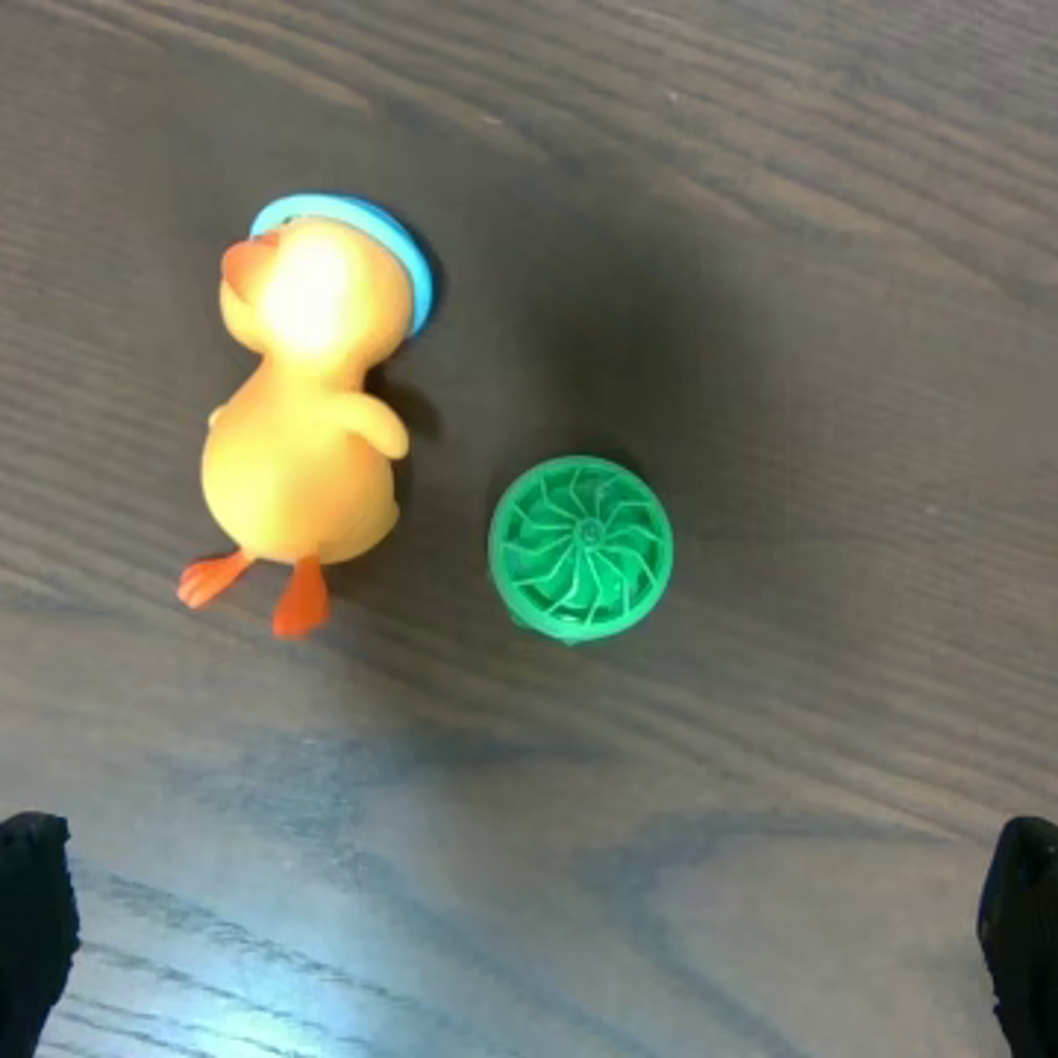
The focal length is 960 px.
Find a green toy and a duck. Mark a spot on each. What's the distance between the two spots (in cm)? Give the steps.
Green toy: pixel (577, 530), depth: about 26.2 cm
Duck: pixel (327, 295), depth: about 25.3 cm
Offset in the image plane: about 9.1 cm
Depth offset = 26.2 - 25.3 = 0.9 cm
Total distance = sqrt(offset in the image plane^2 + depth offset^2) = sqrt(9.1^2 + 0.9^2) = 9.1 cm
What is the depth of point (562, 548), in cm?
26.2
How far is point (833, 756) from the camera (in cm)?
28.6
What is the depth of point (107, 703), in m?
0.27
